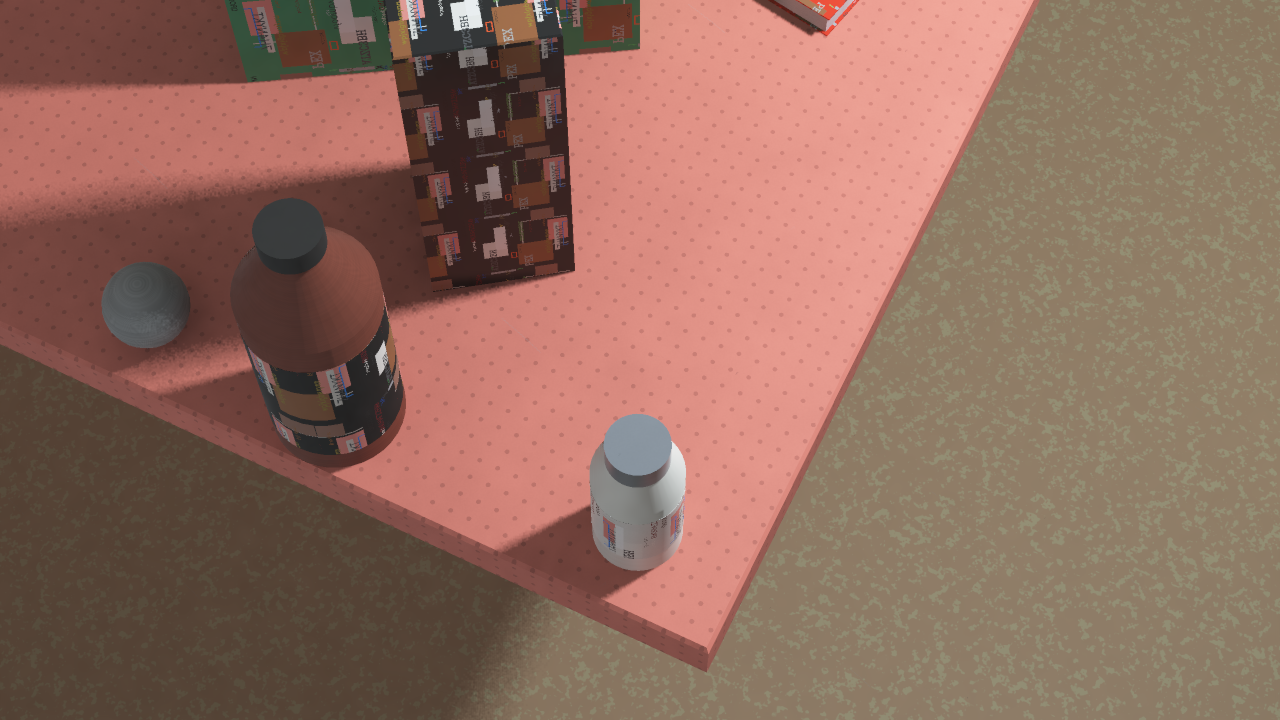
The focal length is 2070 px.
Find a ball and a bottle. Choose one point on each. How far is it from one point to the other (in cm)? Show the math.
Ball: pixel (145, 305), depth ≈ 100.2 cm
Bottle: pixel (318, 337), depth ≈ 89.8 cm
Difference in the image plane ≈ 10.1 cm
Depth difference = 100.2 - 89.8 = 10.4 cm
Straight-line distance = sqrt(difference in the image plane^2 + depth difference^2) = sqrt(10.1^2 + 10.4^2) = 14.5 cm
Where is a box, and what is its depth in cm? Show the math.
Position in the image: (485, 136)
Edges: (407, 146), (567, 122)
Size in the image = sqrt((567 - 407)^2 + (146 - 122)^2) = 162 px
Physical size ≈ 7.3 cm
Distance from the camera = focal length * physical size / size in the image = 2070 * 7.3 / 162 = 93.3 cm
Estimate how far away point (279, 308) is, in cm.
89.0
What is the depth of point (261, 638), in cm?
161.7
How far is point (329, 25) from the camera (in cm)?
107.4
